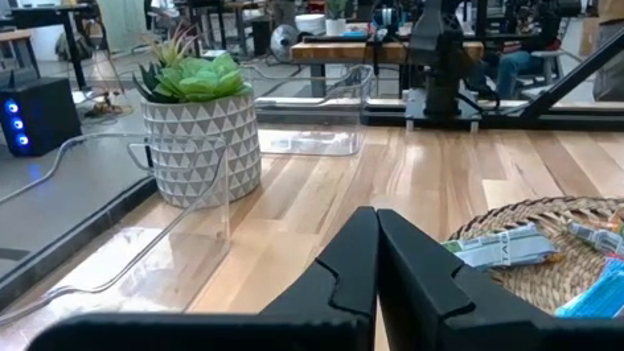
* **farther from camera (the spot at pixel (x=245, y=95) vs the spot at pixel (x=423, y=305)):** The spot at pixel (x=245, y=95)
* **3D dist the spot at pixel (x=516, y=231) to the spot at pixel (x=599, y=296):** 0.08 meters
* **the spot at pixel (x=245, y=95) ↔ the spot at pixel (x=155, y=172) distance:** 0.15 meters
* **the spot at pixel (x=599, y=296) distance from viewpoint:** 0.30 meters
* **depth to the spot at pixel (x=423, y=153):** 0.63 meters
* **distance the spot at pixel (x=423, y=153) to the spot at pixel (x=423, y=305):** 0.59 meters
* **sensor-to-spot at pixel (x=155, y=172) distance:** 0.54 meters
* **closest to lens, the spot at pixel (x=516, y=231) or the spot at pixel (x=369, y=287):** The spot at pixel (x=369, y=287)
